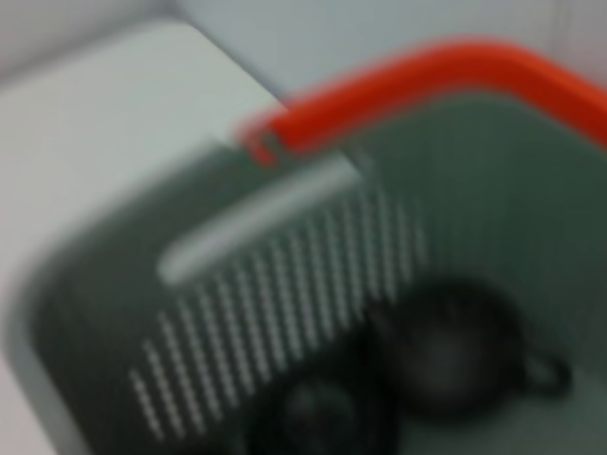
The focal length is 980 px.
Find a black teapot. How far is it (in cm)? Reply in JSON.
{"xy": [457, 354], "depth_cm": 49.9}
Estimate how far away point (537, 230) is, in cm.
51.0
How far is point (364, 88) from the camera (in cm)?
44.3
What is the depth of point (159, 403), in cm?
46.0
